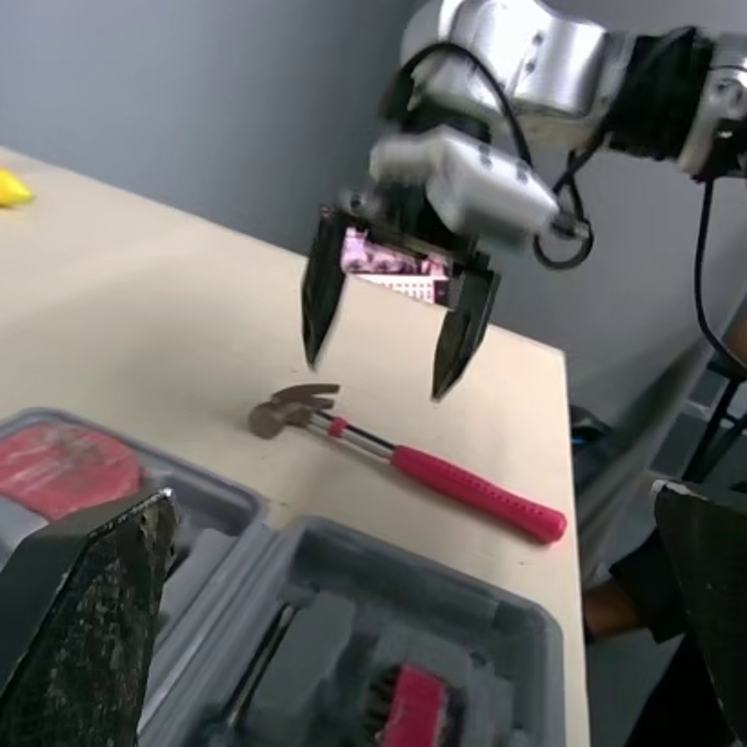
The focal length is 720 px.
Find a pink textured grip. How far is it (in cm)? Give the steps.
Pixel: (540, 522)
Endpoints: (395, 452), (562, 533)
Apparent span = sqrt((562 - 395)**2 + (533 - 452)**2) = 186 px
True span ~ 9.7 cm
Depth = focal length * true span / apparent span = 720 * 9.7 / 186 = 37.5 cm
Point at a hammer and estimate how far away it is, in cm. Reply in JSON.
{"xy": [302, 404], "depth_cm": 40.7}
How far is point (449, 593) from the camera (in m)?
0.282
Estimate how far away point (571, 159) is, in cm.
36.3
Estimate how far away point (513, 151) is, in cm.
32.9
